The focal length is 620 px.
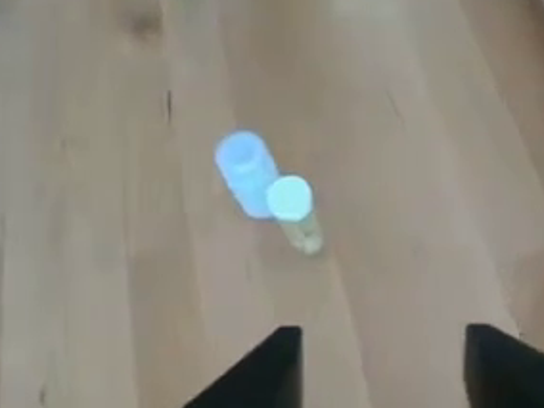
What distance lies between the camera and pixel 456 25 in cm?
46.5

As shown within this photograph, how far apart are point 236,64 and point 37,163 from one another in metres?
0.17

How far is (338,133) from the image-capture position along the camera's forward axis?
1.467 ft

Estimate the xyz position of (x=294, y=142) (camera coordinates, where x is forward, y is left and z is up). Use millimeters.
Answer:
(452, -17, 44)

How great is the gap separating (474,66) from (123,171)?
10.63 inches

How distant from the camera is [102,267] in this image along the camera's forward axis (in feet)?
1.46

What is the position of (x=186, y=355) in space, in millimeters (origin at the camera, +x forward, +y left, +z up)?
(395, 53, -96)

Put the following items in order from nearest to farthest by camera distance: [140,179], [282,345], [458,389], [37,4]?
[282,345], [458,389], [140,179], [37,4]

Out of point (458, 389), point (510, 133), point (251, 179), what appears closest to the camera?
point (458, 389)

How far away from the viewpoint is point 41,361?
16.60 inches

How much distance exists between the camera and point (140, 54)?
1.753 feet

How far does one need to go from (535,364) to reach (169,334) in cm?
34.6

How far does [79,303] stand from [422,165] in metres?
0.25

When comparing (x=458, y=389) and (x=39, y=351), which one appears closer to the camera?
(x=458, y=389)

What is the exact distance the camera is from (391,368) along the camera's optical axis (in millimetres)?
356

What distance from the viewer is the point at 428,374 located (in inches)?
13.73

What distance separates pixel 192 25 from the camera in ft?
1.76

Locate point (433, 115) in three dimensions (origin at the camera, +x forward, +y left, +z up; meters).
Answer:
(0.432, -0.114, 0.062)

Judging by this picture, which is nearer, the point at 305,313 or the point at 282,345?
the point at 282,345

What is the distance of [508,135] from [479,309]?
12.6cm

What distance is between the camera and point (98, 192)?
18.77 inches

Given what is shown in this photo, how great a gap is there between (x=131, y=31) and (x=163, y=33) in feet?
0.10

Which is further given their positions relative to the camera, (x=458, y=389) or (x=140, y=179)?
(x=140, y=179)
